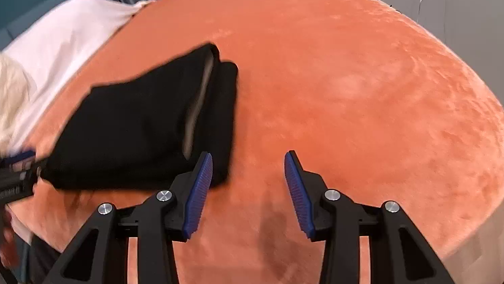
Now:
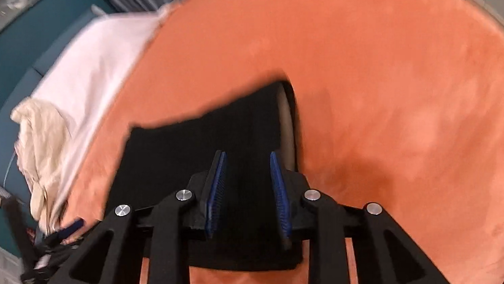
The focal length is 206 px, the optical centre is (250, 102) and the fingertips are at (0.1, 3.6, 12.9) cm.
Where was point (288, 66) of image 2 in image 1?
[242, 49]
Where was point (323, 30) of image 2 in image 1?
[279, 26]
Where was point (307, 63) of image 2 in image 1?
[259, 46]
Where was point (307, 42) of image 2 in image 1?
[263, 34]
